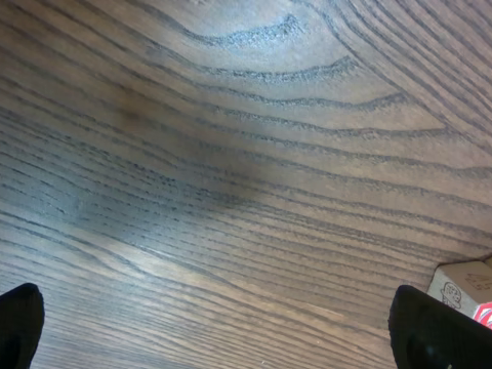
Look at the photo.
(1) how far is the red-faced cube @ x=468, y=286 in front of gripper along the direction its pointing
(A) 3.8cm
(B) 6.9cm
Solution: (B) 6.9cm
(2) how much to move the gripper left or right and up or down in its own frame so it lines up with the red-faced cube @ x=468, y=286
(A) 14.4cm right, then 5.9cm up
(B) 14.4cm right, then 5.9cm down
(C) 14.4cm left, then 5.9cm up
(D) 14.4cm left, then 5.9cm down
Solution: (B) 14.4cm right, then 5.9cm down
